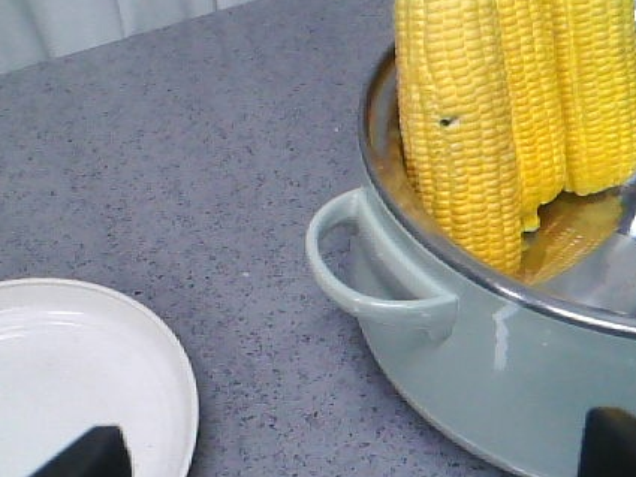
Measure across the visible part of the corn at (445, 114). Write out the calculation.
Physical span ≈ 4.6 cm
Endpoints: (399, 120), (509, 106)
Span in pixels = √((509 - 399)² + (120 - 106)²) = 111 px
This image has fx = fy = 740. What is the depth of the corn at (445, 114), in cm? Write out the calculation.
Distance = focal length · physical span / span in pixels = 740 · 4.6 / 111 = 30.7 cm
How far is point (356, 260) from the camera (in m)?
0.324
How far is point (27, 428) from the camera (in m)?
0.374
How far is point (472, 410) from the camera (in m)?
0.309
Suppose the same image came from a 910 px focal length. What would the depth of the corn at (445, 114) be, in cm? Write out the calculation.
Distance = focal length · physical span / span in pixels = 910 · 4.6 / 111 = 37.7 cm
